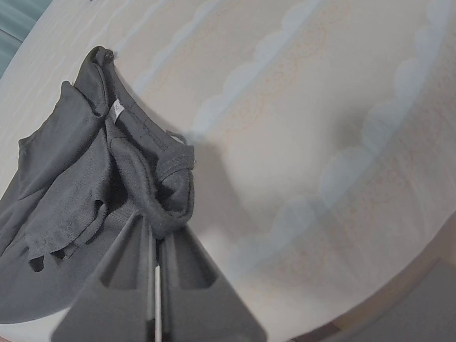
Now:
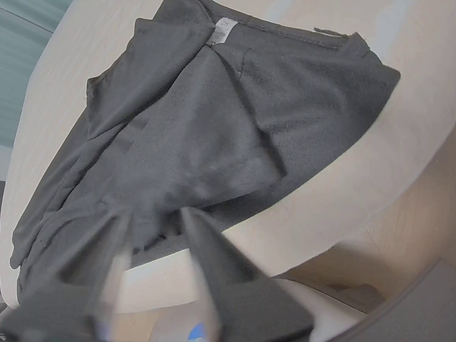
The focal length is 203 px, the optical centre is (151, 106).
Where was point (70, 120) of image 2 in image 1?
[13, 168]
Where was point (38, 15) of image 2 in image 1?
[9, 24]
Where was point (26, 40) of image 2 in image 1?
out of view
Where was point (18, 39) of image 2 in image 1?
out of view
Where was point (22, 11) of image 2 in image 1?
out of view
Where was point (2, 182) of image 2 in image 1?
out of view
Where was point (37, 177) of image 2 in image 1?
out of view
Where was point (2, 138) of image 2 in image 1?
out of view
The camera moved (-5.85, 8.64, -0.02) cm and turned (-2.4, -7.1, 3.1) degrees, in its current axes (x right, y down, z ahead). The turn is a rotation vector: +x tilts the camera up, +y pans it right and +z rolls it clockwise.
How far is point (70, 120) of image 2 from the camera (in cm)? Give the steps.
Match in image 1: (13, 168)
Lens distortion: too large to triangulate
Depth ≈ 35.6 cm
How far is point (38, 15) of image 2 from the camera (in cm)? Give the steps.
Match in image 1: (9, 24)
Lens distortion: too large to triangulate
Depth ≈ 142.8 cm
